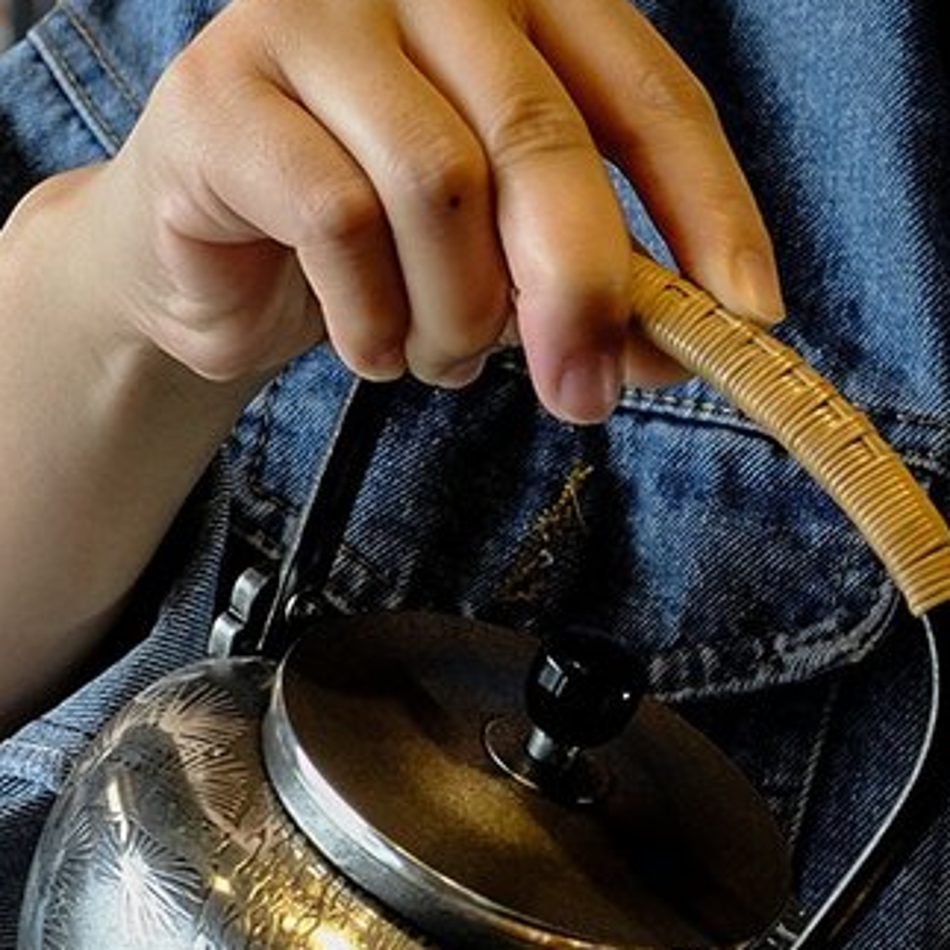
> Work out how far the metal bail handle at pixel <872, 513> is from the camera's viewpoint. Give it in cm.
78.4 cm
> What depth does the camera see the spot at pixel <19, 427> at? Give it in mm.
901 mm
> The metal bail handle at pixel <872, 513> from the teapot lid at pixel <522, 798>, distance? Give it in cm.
7.5 cm
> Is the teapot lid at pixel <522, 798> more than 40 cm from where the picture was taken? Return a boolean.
true
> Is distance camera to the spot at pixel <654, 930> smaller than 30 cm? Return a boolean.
false
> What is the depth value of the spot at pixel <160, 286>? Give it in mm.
847 mm
